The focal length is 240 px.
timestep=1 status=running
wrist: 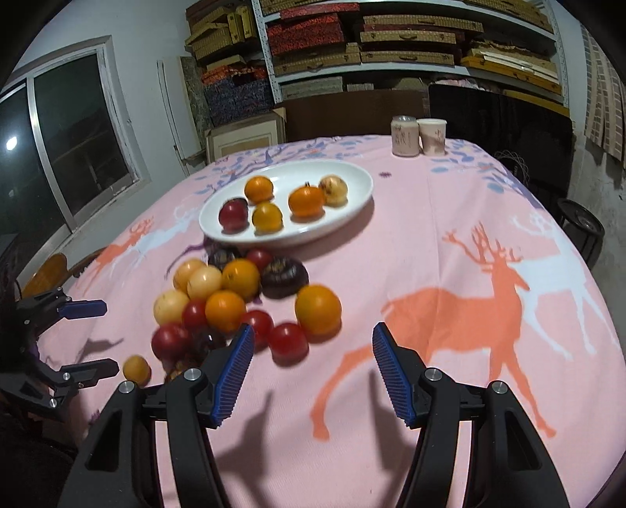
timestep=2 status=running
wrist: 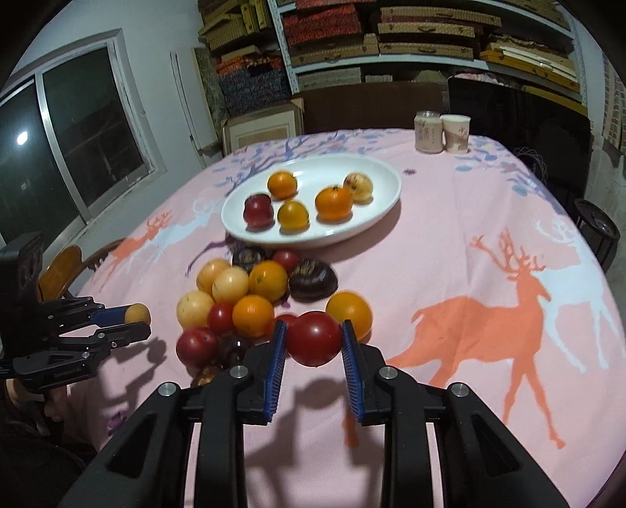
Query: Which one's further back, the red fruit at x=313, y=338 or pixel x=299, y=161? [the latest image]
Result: Pixel x=299, y=161.
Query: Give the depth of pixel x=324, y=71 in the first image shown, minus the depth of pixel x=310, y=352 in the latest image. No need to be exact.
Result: 0.95 metres.
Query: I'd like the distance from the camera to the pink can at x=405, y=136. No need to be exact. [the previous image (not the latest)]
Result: 0.44 metres.
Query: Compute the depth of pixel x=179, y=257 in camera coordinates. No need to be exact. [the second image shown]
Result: 0.33 metres.
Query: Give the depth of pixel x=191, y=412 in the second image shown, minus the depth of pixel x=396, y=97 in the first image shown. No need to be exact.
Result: -0.98 metres.
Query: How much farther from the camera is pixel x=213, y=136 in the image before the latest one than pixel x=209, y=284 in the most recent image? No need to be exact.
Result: 1.22 metres.
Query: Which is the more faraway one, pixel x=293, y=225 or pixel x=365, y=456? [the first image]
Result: Pixel x=293, y=225.
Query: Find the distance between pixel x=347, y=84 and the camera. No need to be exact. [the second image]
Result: 1.09 metres.
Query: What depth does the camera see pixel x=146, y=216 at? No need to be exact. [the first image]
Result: 0.47 metres.
